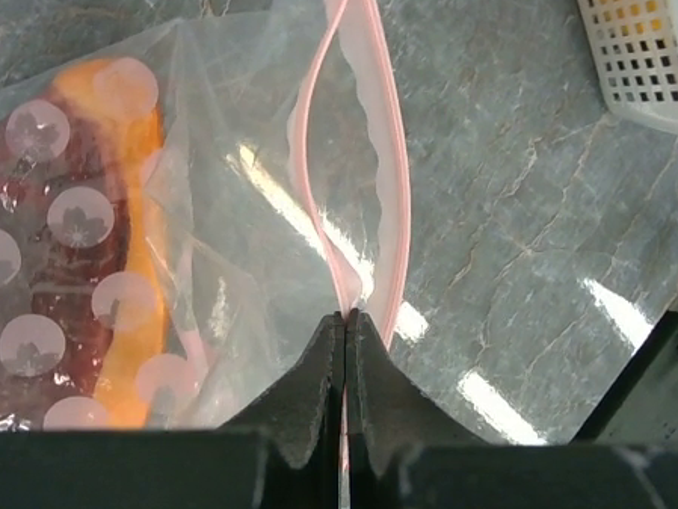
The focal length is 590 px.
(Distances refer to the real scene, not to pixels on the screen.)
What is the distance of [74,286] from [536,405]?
0.311m

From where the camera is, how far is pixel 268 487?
0.129 ft

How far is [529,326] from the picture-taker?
0.403 metres

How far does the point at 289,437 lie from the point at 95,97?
9.46 inches

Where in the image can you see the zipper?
(400, 178)

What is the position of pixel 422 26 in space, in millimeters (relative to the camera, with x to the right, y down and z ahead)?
(49, -133, 344)

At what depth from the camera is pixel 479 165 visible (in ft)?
1.217

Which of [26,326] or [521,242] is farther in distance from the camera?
[521,242]

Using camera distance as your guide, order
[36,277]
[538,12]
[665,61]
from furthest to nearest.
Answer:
[538,12]
[665,61]
[36,277]

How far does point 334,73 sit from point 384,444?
27.9 centimetres

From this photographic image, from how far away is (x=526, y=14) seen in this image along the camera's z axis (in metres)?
0.370

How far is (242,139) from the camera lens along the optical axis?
30.1 centimetres

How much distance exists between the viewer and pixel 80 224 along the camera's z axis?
275 millimetres

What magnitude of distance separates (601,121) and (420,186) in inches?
5.94

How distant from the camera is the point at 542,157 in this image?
390 millimetres

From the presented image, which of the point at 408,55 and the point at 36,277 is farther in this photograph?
the point at 408,55

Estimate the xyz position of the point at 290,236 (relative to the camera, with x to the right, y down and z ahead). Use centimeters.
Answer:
(-2.5, -0.9, 30.9)

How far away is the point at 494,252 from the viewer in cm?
38.4
